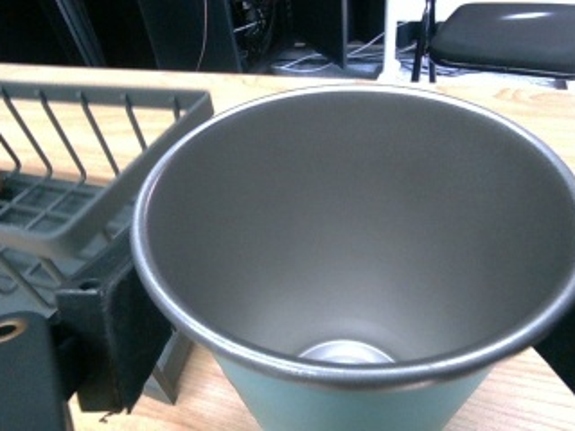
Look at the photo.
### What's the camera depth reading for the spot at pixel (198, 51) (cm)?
Looks like 139.9 centimeters.

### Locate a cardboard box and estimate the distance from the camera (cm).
I don't see a cardboard box.

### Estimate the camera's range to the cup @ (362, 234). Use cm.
Maybe 12.7 centimeters.

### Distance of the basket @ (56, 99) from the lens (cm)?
The camera is 20.3 centimeters from the basket @ (56, 99).

